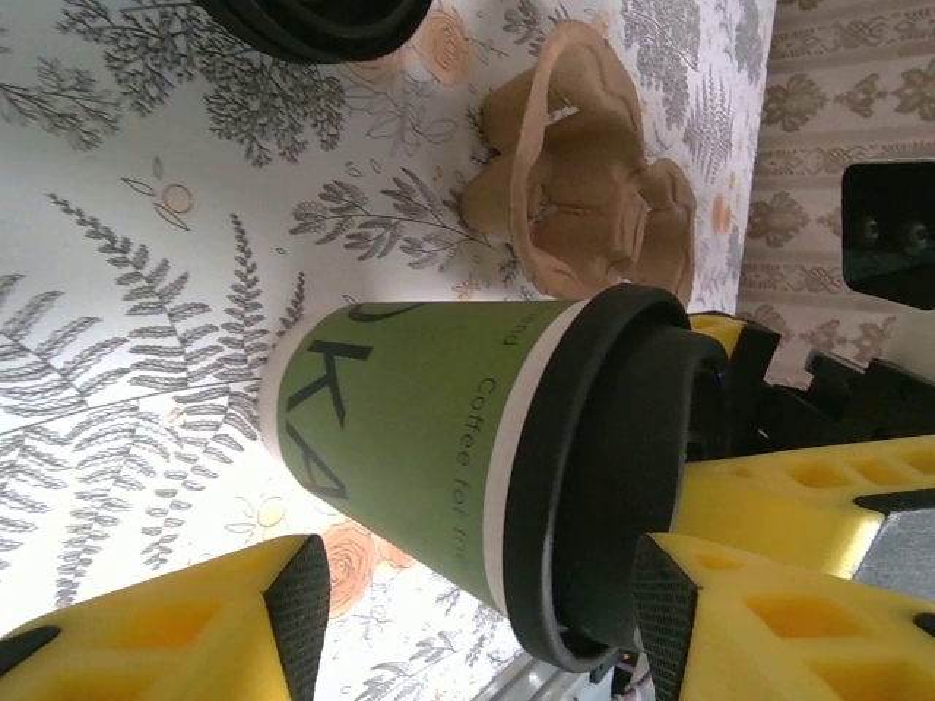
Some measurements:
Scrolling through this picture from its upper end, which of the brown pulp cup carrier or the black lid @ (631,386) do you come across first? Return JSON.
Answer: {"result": "the brown pulp cup carrier"}
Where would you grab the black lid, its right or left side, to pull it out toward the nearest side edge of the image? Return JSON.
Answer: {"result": "right"}
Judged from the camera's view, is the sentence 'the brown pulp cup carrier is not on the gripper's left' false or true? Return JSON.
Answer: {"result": "true"}
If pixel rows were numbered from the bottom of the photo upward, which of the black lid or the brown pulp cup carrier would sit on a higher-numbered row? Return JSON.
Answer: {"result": "the brown pulp cup carrier"}
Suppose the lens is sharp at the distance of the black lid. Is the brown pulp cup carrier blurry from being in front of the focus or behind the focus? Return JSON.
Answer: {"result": "behind the focus"}
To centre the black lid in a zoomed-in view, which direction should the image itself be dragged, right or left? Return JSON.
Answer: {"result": "left"}
